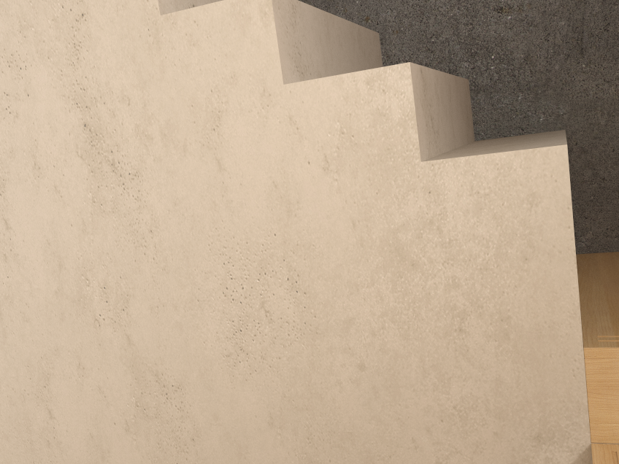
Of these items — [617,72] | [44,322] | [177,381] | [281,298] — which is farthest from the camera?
[617,72]

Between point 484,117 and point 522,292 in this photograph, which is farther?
point 484,117

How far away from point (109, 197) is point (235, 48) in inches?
17.8

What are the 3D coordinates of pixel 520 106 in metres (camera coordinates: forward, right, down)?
(1.86, 0.60, -0.36)

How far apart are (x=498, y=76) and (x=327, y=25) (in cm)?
61

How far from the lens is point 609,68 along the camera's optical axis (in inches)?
69.5

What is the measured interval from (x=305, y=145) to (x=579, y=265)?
2.98 feet

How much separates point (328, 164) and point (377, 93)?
165 mm

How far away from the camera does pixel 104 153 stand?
1440 mm

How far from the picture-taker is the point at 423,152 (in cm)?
122

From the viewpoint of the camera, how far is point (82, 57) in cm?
142

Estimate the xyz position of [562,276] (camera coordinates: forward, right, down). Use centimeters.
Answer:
(114, 44, 8)

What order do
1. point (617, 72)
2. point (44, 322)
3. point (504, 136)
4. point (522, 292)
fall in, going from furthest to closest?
point (504, 136) → point (617, 72) → point (44, 322) → point (522, 292)

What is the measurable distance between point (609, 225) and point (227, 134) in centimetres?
115

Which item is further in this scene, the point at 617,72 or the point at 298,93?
the point at 617,72

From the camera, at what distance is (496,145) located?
56.2 inches

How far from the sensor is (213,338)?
4.67ft

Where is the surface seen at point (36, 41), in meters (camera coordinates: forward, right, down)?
(1.45, -0.61, -0.43)

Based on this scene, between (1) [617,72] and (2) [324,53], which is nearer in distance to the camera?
(2) [324,53]

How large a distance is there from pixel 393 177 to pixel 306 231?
21 centimetres

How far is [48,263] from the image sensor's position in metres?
1.56

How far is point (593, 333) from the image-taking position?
1.21 m

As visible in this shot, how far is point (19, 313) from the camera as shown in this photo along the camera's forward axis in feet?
5.31
